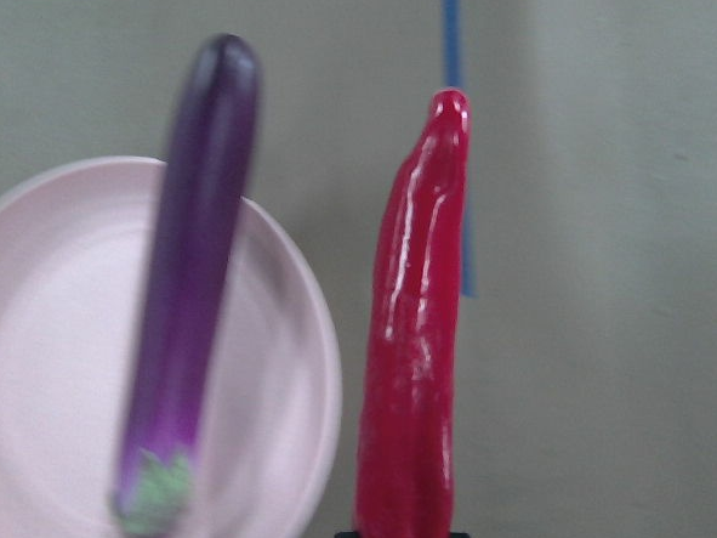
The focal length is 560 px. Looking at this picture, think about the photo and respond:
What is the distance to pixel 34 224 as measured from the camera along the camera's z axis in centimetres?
31.8

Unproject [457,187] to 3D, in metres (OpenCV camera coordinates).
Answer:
(0.025, -0.020, 0.141)

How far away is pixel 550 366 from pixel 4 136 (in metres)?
0.345

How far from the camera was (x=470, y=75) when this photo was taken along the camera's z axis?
328 mm

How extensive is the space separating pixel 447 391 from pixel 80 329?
236 mm

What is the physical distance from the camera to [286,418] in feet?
0.912

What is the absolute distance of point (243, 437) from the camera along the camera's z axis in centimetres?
27.7

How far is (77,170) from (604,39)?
0.313m

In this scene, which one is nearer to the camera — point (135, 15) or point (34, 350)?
point (34, 350)

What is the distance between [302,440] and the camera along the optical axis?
0.902 feet

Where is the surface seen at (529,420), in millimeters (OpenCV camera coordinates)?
(83, 73, 273)

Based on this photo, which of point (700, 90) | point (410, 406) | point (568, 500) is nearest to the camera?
point (410, 406)

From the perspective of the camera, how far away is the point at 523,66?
1.073 feet

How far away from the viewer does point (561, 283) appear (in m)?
0.295

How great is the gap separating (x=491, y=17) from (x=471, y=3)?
1.6 centimetres

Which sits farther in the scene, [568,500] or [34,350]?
[34,350]

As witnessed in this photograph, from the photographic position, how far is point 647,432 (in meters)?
0.276

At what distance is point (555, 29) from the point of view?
332mm

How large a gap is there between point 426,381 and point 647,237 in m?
0.221

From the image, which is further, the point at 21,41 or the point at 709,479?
the point at 21,41

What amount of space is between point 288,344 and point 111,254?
4.41 inches

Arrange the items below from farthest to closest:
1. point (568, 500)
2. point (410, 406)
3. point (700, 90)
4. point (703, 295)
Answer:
point (700, 90), point (703, 295), point (568, 500), point (410, 406)

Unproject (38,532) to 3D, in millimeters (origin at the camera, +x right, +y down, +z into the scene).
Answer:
(-156, 129, 276)
